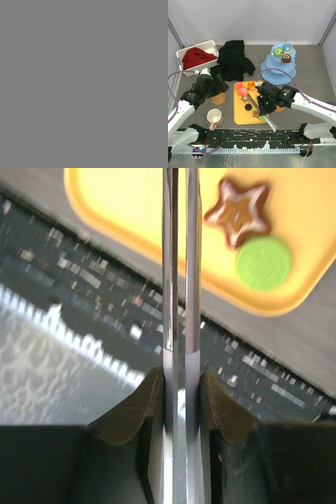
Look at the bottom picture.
Q: Depth of the green disc at pixel column 263, row 262 from the viewer? I need it in inches. Round it. Leave out the unit.
A: 9
Q: Which way should the end effector shift to line up with the green disc at pixel column 263, row 262, left or right?
A: right
